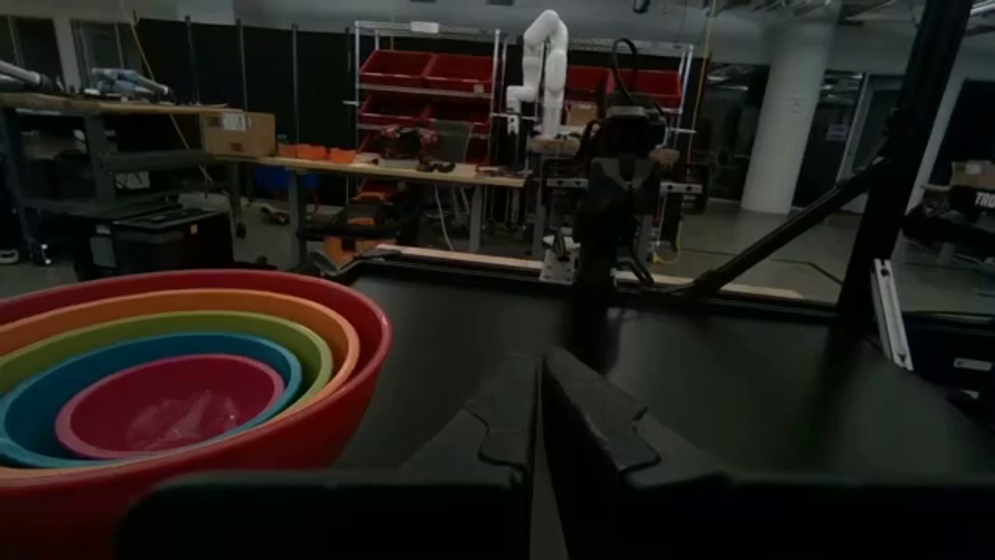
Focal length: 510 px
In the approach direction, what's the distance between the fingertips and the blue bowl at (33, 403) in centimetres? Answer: 15.4cm.
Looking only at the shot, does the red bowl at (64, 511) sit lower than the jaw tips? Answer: Yes.
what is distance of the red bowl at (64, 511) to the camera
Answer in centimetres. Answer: About 20.0cm.
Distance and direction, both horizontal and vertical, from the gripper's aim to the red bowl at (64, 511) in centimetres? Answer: The move is 18.5cm to the left and 9.8cm down.
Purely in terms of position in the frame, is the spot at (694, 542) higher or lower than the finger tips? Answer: In the frame, the spot at (694, 542) appears lower than the finger tips.
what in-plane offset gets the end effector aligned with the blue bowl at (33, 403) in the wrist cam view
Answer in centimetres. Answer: Slide 28.5cm to the left and 10.9cm down.
